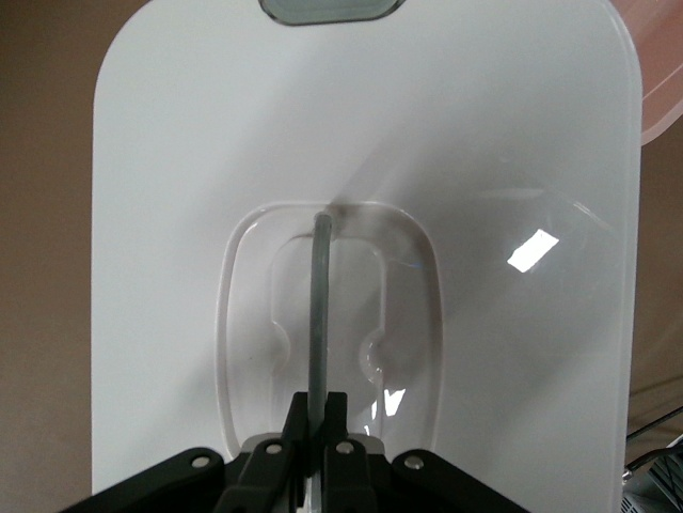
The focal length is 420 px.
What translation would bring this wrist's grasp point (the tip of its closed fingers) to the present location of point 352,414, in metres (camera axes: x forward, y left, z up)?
(0.036, -0.014, -0.012)

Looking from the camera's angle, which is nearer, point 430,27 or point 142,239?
point 430,27

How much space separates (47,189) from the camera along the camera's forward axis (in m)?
0.490

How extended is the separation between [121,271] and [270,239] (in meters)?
0.068

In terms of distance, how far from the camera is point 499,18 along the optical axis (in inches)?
6.22

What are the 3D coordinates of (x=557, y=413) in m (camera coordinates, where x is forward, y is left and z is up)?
(0.184, -0.095, -0.068)

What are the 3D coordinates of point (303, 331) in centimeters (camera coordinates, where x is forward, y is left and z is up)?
(19.9, 2.0, -3.4)

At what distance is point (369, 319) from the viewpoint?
0.198 m

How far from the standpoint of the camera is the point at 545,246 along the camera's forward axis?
17.5cm

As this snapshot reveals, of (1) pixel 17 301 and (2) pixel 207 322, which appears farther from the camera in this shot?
(1) pixel 17 301

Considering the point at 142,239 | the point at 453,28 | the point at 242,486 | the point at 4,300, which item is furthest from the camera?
the point at 4,300

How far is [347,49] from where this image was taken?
0.171m

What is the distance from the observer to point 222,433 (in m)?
0.194

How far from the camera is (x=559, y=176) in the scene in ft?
0.556

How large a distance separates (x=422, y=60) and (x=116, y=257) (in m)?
0.156

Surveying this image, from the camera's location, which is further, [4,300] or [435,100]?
[4,300]

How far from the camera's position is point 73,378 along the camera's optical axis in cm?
57.9

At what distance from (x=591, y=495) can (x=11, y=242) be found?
24.86 inches

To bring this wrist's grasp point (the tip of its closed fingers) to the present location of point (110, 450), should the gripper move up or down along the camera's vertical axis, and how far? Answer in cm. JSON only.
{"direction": "down", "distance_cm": 2.3}

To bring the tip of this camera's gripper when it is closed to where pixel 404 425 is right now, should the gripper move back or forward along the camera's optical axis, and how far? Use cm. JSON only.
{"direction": "forward", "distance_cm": 3.4}

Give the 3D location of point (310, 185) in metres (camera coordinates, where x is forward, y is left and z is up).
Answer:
(0.193, 0.016, 0.035)

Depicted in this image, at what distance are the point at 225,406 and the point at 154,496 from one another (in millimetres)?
104

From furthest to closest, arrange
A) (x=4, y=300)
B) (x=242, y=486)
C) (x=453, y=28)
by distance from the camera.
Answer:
1. (x=4, y=300)
2. (x=453, y=28)
3. (x=242, y=486)

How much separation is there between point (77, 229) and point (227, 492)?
525 millimetres

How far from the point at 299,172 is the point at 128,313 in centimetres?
10.0

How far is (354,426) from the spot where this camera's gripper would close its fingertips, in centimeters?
4.2

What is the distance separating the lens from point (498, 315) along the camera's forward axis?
0.184 meters
